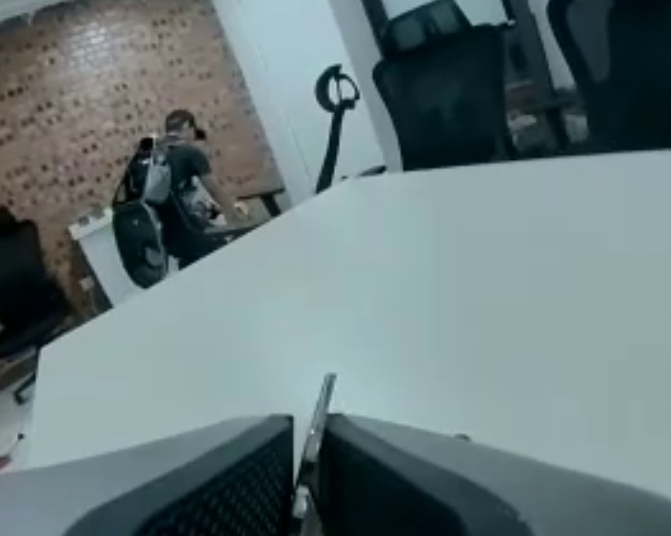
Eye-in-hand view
Query: Please tell me the depth of point (233,16) as seen from the camera. Measure in feet. Roughly is fine.
Result: 9
Query: By how much does the camera's distance to point (108,205) exceed its distance to point (363,93)? Measure in feet. Roughly is fine.
Result: 1
Query: I'm wondering how far point (233,16) is from point (363,93). Measure in feet. Roughly is fine.
Result: 5
Query: I'm wondering how far point (345,8) is from point (72,70). Measure in feet. Roughly is fine.
Result: 7
